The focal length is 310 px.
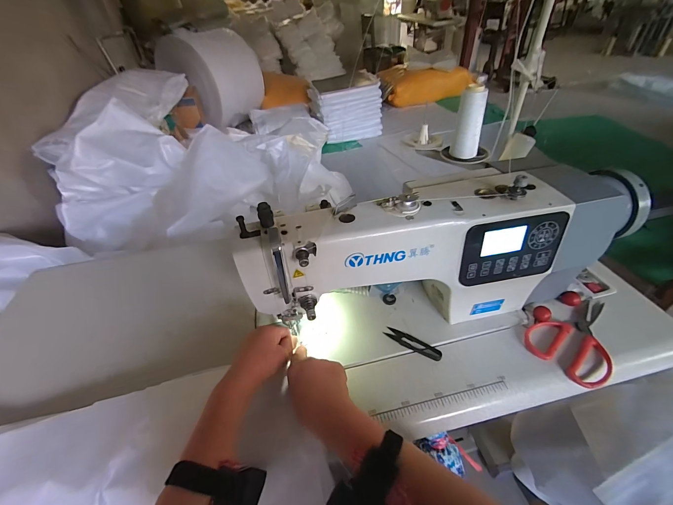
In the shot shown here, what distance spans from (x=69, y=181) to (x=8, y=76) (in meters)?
0.79

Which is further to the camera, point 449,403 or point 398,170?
point 398,170

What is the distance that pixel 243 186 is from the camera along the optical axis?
1070 mm

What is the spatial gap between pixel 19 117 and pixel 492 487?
2738mm

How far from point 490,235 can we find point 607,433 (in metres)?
0.52

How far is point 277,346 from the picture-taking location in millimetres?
447

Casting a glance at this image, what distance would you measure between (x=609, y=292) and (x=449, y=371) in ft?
1.27

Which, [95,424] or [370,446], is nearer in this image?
[370,446]

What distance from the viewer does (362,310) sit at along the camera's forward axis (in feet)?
1.87

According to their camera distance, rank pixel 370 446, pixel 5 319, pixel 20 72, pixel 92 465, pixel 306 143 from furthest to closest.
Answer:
pixel 20 72 → pixel 306 143 → pixel 5 319 → pixel 92 465 → pixel 370 446

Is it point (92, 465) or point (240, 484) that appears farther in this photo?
point (92, 465)

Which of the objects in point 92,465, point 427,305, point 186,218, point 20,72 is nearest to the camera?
point 92,465

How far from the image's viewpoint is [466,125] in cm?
77.0

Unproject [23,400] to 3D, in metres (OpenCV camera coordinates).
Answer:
(-0.670, 0.318, 0.654)

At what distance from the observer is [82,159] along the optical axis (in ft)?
4.25

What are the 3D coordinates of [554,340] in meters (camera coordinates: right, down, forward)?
(0.361, 0.145, 0.504)

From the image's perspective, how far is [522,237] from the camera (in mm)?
427

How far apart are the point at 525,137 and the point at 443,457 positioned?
2.342ft

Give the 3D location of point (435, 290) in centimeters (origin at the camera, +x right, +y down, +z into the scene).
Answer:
(17.6, 6.8, 54.1)

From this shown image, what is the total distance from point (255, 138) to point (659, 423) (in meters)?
1.43

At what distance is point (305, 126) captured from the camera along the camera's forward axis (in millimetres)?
1650

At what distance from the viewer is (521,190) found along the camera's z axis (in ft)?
1.37

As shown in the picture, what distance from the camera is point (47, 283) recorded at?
27.77 inches
